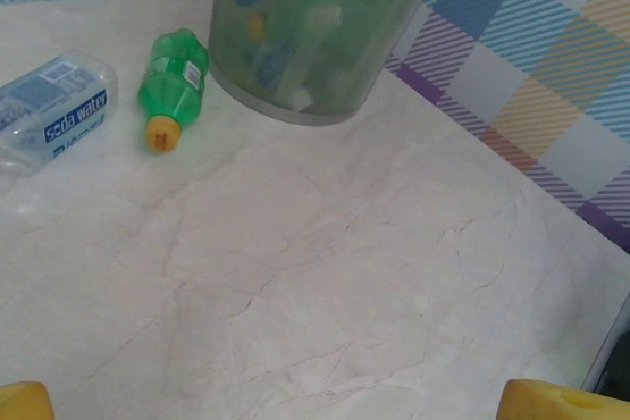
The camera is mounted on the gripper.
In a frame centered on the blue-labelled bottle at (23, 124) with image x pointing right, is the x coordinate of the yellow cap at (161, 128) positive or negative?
Positive

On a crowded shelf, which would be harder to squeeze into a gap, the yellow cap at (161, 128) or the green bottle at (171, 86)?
The green bottle

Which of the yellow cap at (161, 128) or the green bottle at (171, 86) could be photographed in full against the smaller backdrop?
The yellow cap

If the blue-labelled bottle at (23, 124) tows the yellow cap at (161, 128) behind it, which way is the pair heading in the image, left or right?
Left

